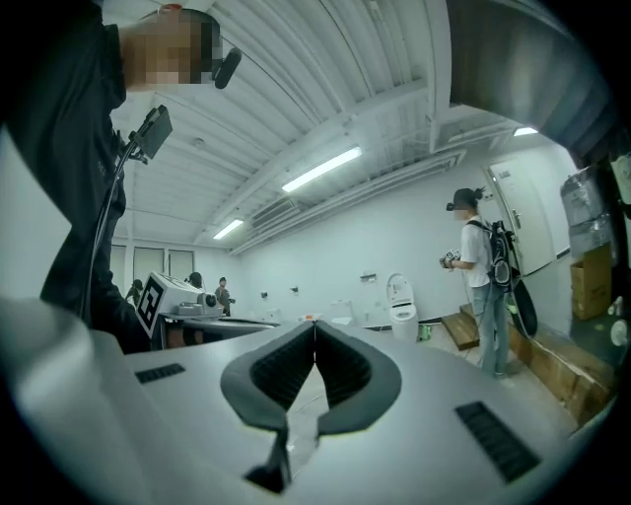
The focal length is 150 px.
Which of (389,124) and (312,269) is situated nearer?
(389,124)

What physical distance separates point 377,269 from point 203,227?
12.486 ft

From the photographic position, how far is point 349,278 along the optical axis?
2.799 meters

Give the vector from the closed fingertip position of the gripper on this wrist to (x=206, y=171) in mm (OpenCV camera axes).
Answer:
(-1524, -1208, 1616)

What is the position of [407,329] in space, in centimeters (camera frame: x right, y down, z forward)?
(124.6, 103.7, 166.6)

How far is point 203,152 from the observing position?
1421 millimetres

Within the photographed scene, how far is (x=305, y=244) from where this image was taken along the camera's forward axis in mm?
3439

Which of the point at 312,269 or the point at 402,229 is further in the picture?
the point at 312,269

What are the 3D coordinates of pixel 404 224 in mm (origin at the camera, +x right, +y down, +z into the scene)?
(1573, -474, 2337)

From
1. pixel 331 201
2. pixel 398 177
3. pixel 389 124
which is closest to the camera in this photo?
pixel 389 124

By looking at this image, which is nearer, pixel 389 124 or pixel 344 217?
pixel 389 124

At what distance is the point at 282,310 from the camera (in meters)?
3.630

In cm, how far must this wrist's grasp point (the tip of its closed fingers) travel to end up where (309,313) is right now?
336.6

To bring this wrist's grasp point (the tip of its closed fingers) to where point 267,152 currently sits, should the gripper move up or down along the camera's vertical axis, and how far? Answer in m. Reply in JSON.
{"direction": "up", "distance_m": 1.373}

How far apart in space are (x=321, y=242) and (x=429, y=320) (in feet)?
8.158

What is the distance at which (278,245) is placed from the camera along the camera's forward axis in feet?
12.798

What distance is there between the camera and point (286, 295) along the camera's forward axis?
3604mm

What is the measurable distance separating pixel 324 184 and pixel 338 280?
1872 mm

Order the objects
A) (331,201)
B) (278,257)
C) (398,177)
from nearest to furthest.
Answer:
1. (398,177)
2. (331,201)
3. (278,257)

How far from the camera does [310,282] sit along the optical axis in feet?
10.713

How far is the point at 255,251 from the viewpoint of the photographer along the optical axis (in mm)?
4397

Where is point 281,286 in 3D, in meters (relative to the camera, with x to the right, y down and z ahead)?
(-0.818, 0.884, 3.710)

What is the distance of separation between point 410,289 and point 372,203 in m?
1.680

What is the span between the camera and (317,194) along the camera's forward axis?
297.9 cm

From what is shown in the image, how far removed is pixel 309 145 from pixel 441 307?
3.016 m

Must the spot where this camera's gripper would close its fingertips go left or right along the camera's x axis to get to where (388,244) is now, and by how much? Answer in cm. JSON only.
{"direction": "right", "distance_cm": 132.8}

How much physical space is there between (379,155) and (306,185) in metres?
1.363
